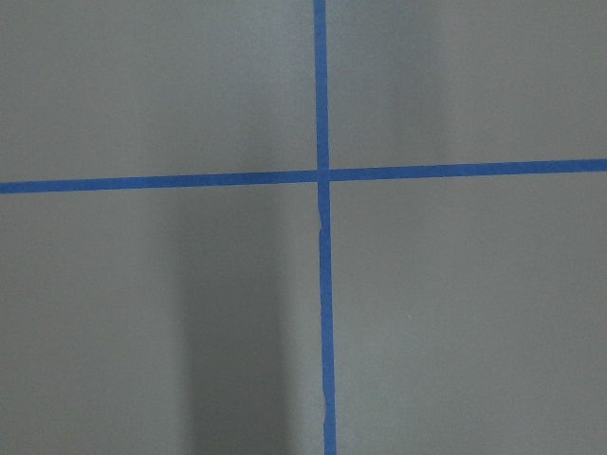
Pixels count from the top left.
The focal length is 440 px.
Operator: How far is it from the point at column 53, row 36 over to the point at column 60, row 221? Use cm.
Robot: 16.3
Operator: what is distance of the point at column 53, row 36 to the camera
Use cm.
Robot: 38.5
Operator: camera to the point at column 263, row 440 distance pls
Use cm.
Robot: 37.2
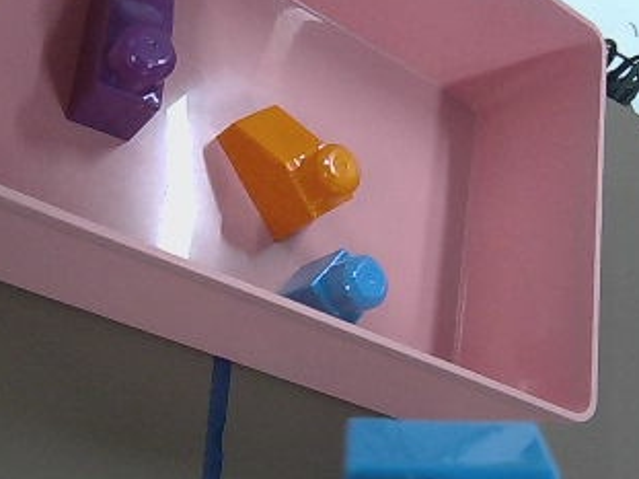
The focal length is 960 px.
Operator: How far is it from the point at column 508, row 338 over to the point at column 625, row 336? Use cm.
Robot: 16.9
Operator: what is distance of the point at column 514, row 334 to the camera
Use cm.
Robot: 52.1
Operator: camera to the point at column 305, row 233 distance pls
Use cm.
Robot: 51.8
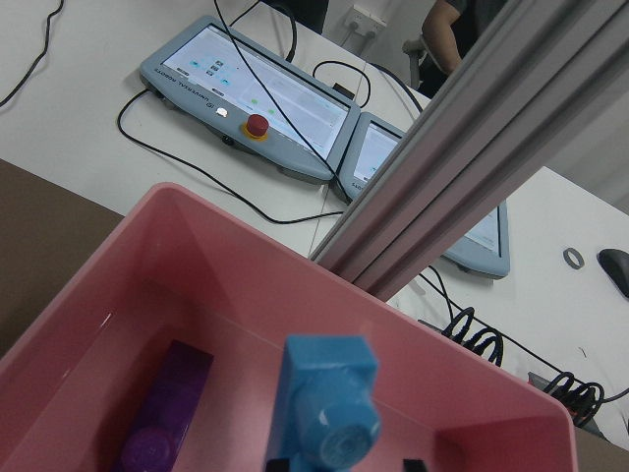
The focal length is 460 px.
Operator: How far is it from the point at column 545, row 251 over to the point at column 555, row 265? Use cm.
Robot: 3.0
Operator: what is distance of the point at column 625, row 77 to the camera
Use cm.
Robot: 19.4
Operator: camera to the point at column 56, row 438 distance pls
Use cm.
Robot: 26.6
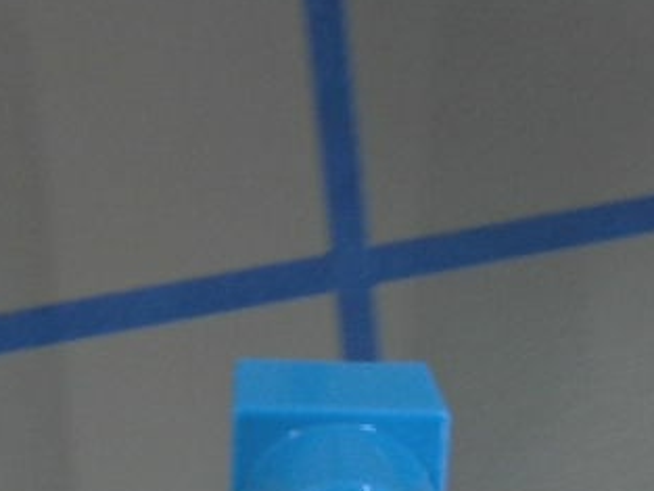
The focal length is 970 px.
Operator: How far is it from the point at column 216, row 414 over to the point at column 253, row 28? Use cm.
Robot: 9.8
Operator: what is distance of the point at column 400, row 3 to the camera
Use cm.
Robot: 24.1
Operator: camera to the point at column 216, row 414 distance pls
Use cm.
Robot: 25.1
